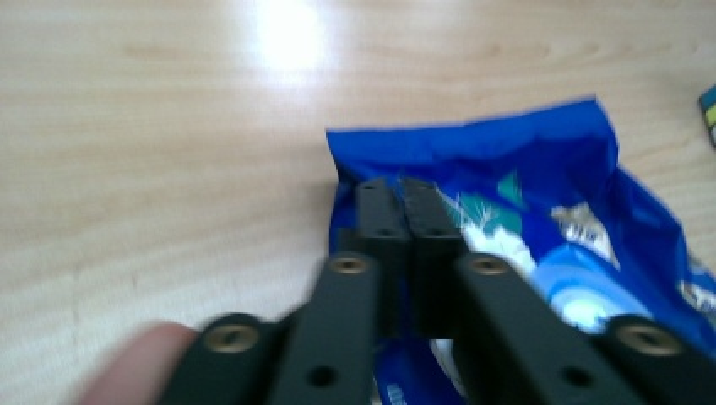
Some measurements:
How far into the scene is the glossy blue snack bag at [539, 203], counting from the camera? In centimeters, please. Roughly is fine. ~16 cm
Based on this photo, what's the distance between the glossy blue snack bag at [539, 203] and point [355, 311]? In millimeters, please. ~133 mm
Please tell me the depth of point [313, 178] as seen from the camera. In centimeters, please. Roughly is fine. ~15 cm
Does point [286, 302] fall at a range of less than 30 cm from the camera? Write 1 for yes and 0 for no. 1
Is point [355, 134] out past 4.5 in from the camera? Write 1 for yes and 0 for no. 1
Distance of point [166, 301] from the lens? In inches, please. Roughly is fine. ~5 in
